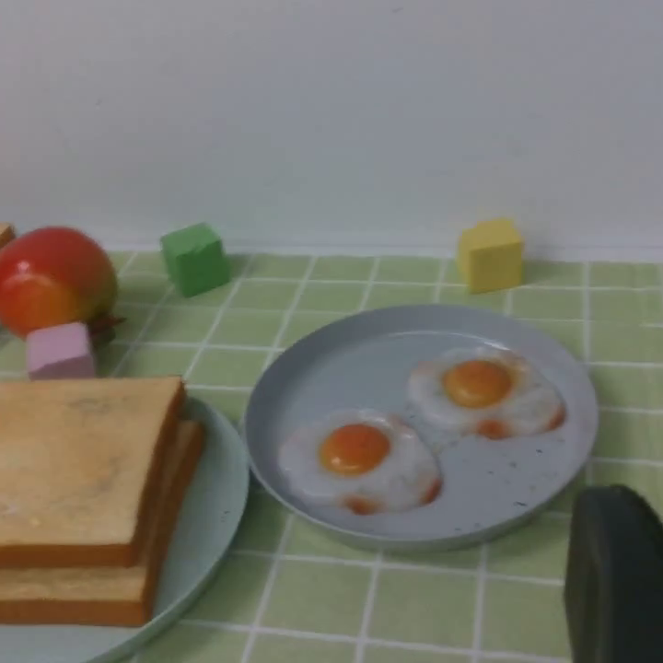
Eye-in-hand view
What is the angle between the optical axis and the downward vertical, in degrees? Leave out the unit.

54

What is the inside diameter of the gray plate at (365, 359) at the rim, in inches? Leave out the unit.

7.1

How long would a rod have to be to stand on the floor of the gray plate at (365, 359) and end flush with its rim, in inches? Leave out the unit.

0.7

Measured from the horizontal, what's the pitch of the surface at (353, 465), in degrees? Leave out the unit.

11

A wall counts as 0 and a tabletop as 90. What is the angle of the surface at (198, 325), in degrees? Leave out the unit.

90

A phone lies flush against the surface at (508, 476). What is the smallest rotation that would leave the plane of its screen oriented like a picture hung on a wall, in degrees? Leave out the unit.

88

